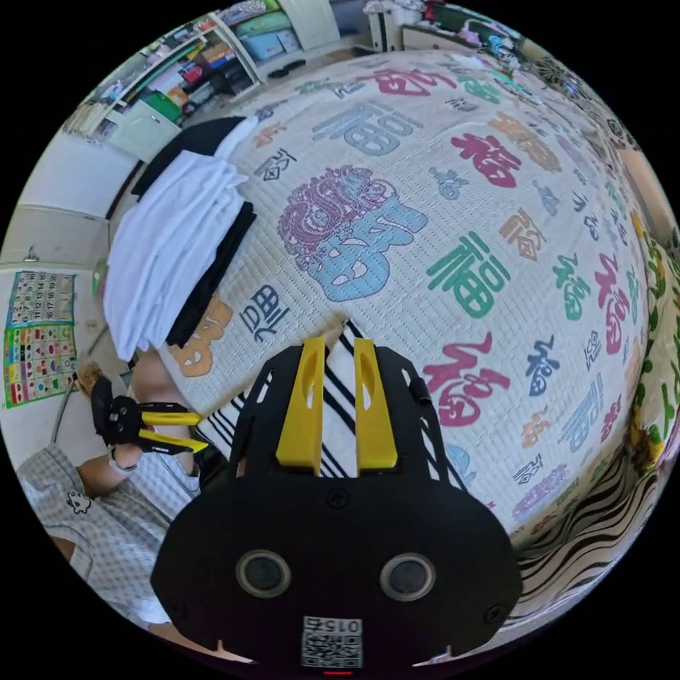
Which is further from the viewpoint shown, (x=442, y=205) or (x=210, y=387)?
(x=210, y=387)

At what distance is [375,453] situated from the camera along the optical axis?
0.061 meters

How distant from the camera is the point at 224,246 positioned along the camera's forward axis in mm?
247

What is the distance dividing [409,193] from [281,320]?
0.260m

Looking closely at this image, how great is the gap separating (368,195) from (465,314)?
0.211 meters

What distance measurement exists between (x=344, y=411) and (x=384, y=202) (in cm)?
30.0

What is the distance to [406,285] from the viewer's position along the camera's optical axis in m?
0.236

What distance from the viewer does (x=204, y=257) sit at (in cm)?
23.1

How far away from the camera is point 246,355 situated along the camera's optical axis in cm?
28.4

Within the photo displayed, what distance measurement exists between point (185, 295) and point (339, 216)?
0.841 feet

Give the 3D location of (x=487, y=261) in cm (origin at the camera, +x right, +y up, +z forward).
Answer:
(19.7, 11.6, 21.3)

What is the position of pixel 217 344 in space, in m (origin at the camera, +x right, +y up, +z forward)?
(-0.207, 0.005, 0.290)

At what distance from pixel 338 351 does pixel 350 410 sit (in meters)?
0.084

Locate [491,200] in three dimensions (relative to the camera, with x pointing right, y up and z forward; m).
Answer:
(0.232, 0.228, 0.204)

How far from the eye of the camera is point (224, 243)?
24.4 centimetres

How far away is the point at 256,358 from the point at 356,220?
9.61 inches

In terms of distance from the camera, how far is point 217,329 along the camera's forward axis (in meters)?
0.288

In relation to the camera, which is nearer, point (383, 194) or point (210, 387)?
point (383, 194)

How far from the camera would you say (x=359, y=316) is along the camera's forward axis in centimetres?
24.9

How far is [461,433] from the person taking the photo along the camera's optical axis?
243mm

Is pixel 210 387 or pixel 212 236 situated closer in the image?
pixel 212 236
